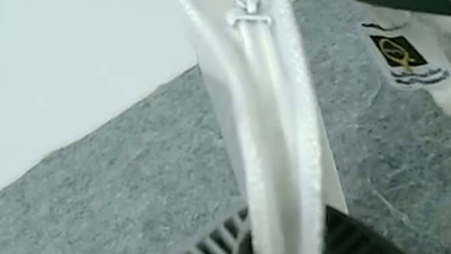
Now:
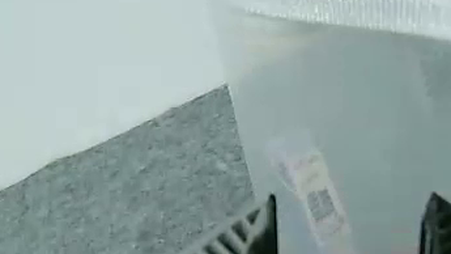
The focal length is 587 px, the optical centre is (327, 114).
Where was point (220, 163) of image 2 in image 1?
[217, 139]
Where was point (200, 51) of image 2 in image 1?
[182, 22]
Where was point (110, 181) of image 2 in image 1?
[108, 170]
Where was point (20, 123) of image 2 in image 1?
[7, 120]
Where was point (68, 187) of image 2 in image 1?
[67, 181]
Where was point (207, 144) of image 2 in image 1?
[201, 121]
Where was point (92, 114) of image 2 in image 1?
[80, 102]
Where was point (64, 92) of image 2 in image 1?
[47, 82]
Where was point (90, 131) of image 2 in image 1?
[81, 119]
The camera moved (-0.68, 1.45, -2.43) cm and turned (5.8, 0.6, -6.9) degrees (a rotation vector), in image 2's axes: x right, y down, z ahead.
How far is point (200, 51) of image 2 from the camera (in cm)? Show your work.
Match in image 1: (182, 22)
Lens distortion: small
Corrected for the turn = (182, 22) rotated by (-5.8, -0.6, 6.9) degrees = (186, 65)
Parallax in x = 186 - 200 = -14 px
Pixels from centre = 186 - 327 = -141 px
Depth = (focal length · move right - pixels from centre · move ahead) / parallax = (587 · (-0.68) - (-141) · (-2.43)) / (-14) = (-399.16 - 342.63) / (-14) = -741.79 / (-14) = 53.0 cm
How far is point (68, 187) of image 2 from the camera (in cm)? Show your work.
Match in image 1: (67, 181)
Lens distortion: small
Corrected for the turn = (67, 181) rotated by (-5.8, -0.6, 6.9) degrees = (46, 209)
Parallax in x = 46 - 68 = -22 px
Pixels from centre = 46 - 327 = -281 px
Depth = (focal length · move right - pixels from centre · move ahead) / parallax = (587 · (-0.68) - (-281) · (-2.43)) / (-22) = (-399.16 - 682.83) / (-22) = -1081.99 / (-22) = 49.2 cm
